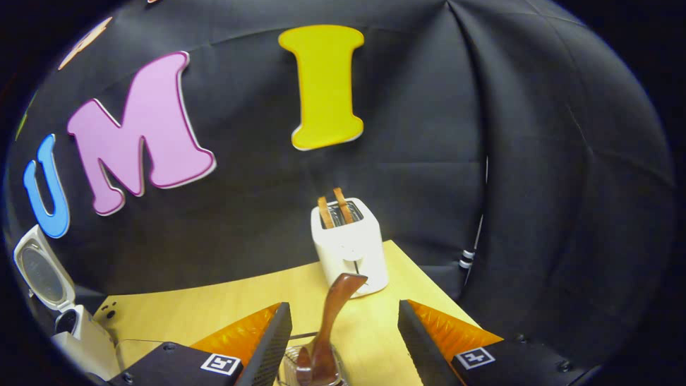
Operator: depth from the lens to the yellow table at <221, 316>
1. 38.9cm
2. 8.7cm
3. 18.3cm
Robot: 1. 38.9cm
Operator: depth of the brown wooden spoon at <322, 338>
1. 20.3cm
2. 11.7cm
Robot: 1. 20.3cm
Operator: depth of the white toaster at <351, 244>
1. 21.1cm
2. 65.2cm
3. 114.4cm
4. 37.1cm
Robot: 4. 37.1cm
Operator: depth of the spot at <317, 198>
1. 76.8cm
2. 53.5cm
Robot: 2. 53.5cm
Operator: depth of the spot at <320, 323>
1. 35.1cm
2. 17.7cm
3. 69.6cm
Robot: 1. 35.1cm
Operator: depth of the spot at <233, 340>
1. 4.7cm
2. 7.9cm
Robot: 2. 7.9cm
